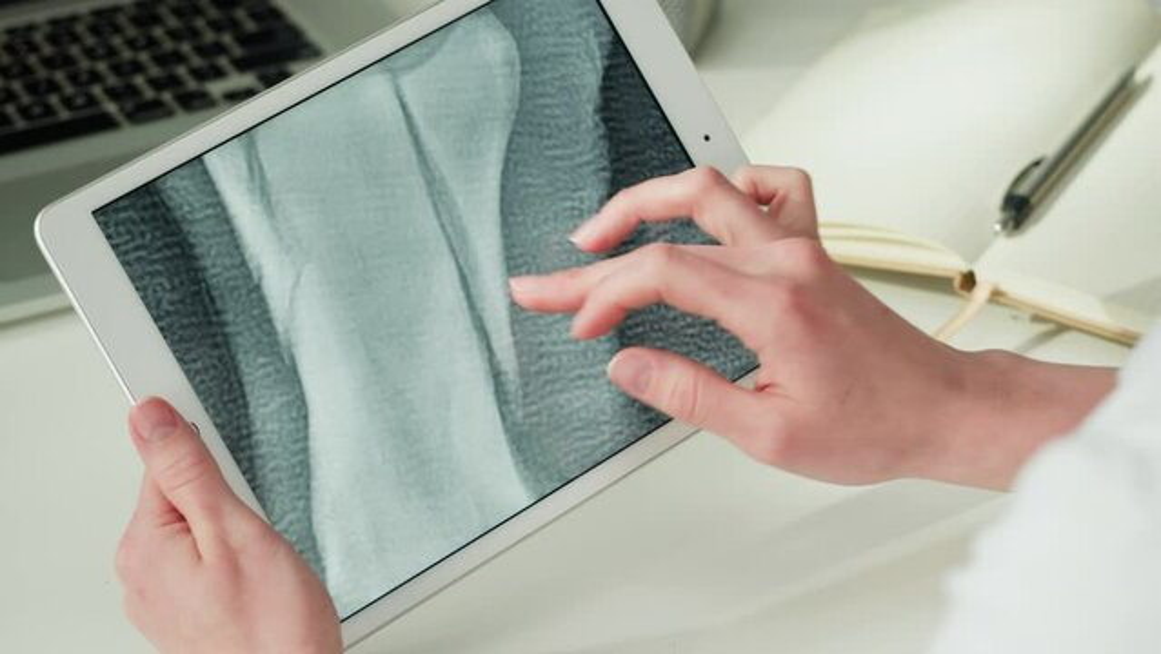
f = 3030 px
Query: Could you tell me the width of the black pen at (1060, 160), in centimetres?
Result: 0.9 cm.
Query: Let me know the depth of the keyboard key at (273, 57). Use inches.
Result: 54.4 in.
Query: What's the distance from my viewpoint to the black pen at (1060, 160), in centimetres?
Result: 132.0 cm.
